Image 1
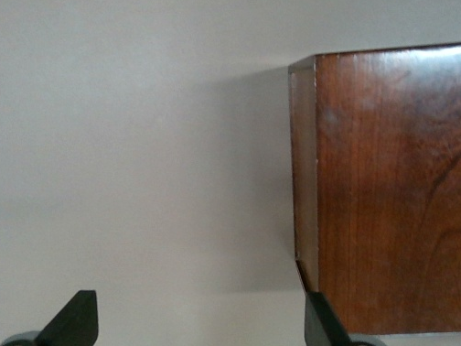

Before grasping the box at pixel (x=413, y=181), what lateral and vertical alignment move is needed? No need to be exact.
right: 9 inches and up: 1 inch
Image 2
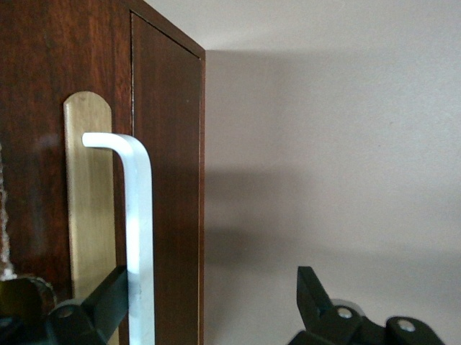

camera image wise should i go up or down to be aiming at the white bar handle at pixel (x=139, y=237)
up
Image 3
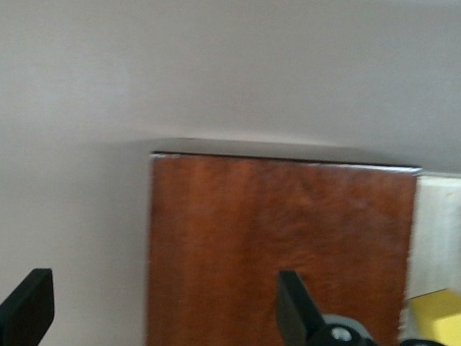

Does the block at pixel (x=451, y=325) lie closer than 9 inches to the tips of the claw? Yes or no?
no
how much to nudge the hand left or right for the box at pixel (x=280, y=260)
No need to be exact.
right: 4 inches
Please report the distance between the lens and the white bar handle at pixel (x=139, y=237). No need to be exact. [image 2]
5 inches
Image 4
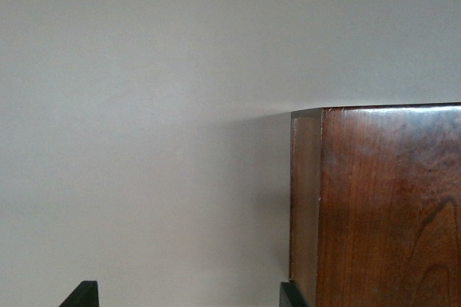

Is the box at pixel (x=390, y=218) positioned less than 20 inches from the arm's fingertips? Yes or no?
yes
